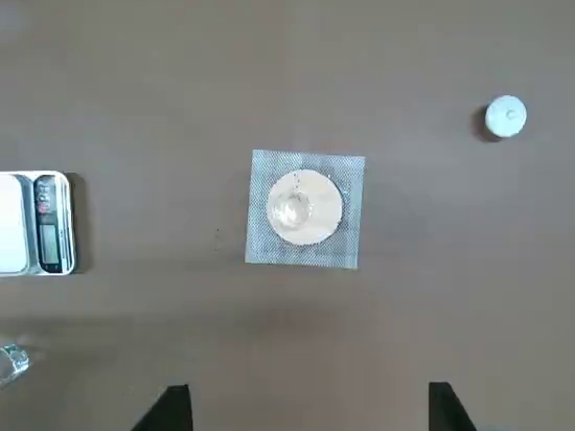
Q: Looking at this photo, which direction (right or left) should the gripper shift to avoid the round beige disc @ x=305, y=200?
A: right
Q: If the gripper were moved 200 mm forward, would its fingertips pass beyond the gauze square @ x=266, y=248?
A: no
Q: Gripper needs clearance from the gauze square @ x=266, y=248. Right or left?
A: right
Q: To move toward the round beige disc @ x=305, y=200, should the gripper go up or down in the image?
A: up
